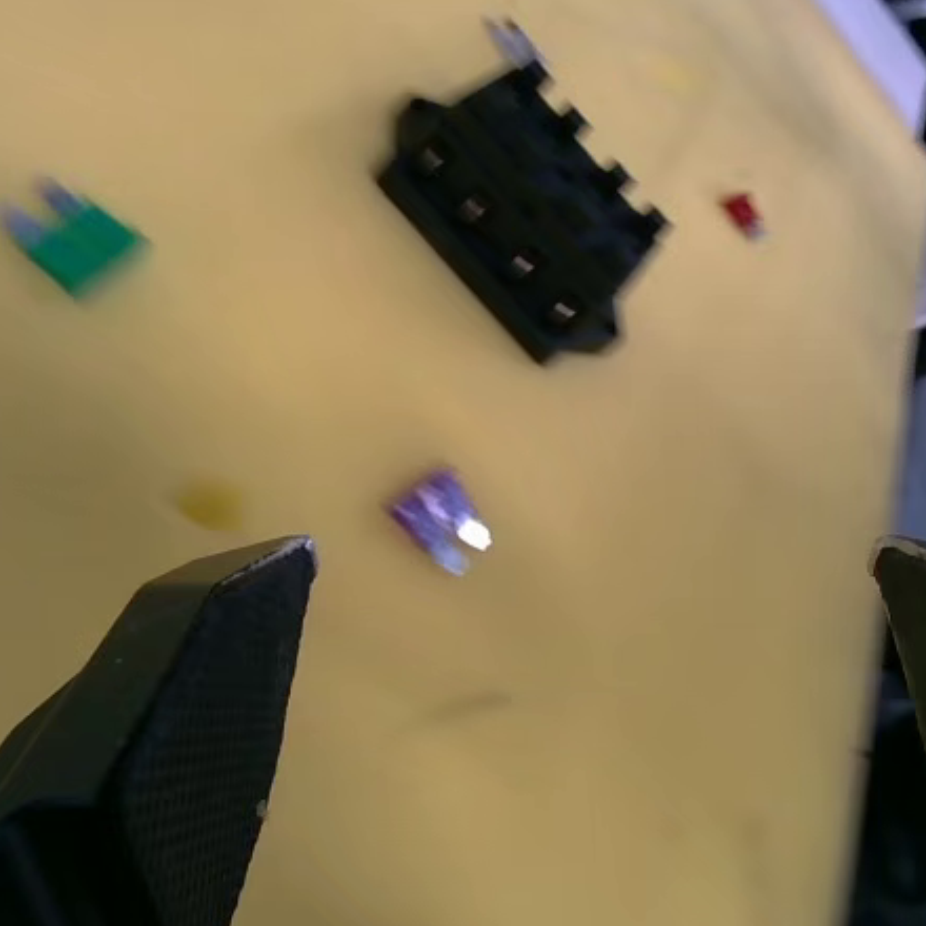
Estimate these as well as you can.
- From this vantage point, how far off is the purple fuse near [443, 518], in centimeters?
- about 18.2 cm
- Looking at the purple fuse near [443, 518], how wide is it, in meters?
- about 0.020 m
